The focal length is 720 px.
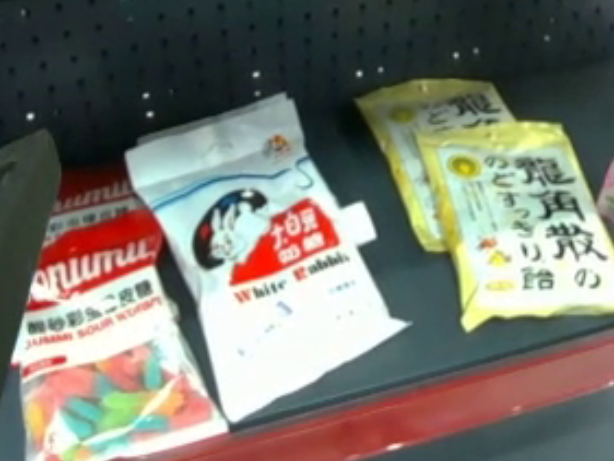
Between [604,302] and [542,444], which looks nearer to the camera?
[604,302]

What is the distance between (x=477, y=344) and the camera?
50.8 cm

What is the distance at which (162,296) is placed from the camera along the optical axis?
483 mm

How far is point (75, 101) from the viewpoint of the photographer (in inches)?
22.88

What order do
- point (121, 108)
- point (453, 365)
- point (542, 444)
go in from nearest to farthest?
1. point (453, 365)
2. point (121, 108)
3. point (542, 444)

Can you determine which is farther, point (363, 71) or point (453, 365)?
point (363, 71)

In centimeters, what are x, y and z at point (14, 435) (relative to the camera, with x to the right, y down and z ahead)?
(-18.8, 13.1, 45.9)

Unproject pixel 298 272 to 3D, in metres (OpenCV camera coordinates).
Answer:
(-0.007, 0.029, 0.507)

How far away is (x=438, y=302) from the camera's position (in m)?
0.529

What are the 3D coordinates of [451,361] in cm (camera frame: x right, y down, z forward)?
(9.9, 9.0, 50.0)

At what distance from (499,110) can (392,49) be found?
0.111 m

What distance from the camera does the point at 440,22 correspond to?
63.7 centimetres

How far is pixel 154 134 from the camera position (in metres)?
0.609

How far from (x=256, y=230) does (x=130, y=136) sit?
0.582 feet

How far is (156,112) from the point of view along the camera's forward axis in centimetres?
61.2

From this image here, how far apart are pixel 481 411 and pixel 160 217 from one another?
26.8 centimetres

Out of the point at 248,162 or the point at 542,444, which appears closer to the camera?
the point at 248,162

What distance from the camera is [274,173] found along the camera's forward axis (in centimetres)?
54.9

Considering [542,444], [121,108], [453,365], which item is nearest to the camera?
[453,365]

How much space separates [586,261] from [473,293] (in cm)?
9.3

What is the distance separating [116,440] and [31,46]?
299 mm

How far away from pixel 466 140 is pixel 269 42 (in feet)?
0.611

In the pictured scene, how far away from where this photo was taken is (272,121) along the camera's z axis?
576 millimetres
